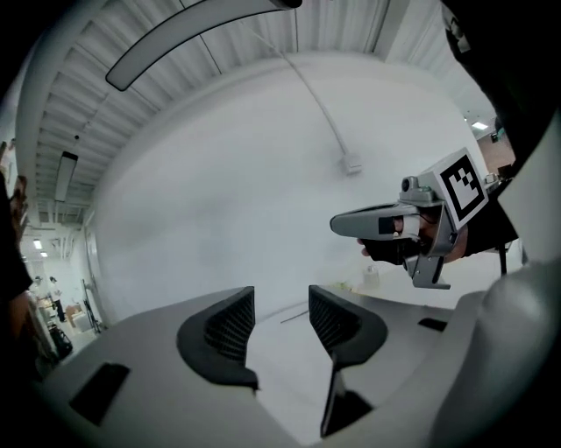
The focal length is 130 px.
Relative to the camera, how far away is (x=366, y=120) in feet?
1.90

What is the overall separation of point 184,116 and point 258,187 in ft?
3.10

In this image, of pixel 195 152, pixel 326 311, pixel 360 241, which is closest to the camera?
pixel 326 311

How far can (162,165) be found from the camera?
2.435 ft

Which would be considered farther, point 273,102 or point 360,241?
point 273,102

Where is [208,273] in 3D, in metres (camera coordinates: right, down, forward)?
(-0.401, 0.284, 0.660)

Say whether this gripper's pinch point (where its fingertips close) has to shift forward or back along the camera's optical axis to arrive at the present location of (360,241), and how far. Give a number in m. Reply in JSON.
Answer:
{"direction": "forward", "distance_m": 0.074}

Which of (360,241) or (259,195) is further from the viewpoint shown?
(259,195)

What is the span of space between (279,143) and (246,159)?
192 mm

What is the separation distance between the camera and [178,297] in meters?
0.69

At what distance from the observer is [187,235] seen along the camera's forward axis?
27.00 inches

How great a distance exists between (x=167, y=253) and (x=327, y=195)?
40.25 inches

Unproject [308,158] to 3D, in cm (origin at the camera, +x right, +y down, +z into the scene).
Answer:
(14.2, -32.4, 61.8)

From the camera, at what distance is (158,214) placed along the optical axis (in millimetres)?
726

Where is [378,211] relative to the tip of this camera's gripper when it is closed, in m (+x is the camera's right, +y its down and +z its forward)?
(0.105, -0.067, 0.021)

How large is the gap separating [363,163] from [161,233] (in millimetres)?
1293

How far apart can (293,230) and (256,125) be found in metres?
0.64

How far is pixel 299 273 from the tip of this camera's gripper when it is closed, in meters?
0.53

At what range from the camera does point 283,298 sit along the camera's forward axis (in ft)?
1.99

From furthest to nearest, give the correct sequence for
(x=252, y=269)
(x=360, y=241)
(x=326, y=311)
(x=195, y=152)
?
(x=195, y=152), (x=252, y=269), (x=360, y=241), (x=326, y=311)

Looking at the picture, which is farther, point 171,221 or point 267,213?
point 171,221

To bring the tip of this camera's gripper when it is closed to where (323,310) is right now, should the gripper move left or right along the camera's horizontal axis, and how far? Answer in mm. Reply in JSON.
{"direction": "right", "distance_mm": 26}

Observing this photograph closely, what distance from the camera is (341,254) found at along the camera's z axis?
0.58m

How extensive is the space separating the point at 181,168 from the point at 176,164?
7.0 centimetres

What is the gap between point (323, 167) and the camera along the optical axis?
1.993 feet

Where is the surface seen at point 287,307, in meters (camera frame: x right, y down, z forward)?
(0.036, 0.417, 0.582)

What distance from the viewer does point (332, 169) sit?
1.972 ft
